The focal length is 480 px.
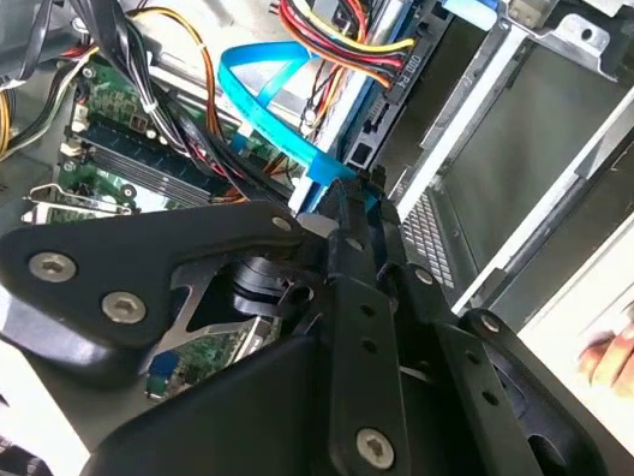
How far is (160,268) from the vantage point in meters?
0.08

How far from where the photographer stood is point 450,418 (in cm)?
8.1

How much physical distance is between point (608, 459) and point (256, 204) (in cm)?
8.8

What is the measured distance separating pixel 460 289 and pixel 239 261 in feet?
0.52

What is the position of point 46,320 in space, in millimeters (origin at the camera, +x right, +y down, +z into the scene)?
(-36, 11, 63)

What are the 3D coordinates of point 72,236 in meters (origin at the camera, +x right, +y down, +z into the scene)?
(-0.039, 0.000, 0.077)

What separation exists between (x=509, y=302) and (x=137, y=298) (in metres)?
0.15

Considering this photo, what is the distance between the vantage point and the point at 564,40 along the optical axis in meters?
0.15

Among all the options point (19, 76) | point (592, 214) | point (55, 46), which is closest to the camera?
point (592, 214)

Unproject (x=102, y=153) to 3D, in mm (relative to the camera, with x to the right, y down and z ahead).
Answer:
(-142, -56, 318)

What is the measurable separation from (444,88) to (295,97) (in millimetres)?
169

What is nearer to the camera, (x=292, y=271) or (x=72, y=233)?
(x=72, y=233)

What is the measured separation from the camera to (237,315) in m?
0.11

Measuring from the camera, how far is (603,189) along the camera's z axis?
0.16m

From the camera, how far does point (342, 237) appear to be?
118mm

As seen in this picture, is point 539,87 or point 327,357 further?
point 539,87

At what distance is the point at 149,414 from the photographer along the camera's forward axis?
0.06 m

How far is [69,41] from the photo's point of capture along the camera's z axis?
10.63 inches

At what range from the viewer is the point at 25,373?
0.07 metres

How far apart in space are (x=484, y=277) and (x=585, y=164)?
0.06 metres

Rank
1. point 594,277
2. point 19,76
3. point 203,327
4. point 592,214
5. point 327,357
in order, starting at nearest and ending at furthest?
point 327,357 → point 203,327 → point 592,214 → point 19,76 → point 594,277

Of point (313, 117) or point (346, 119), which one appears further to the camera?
point (313, 117)

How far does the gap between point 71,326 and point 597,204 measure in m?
0.16
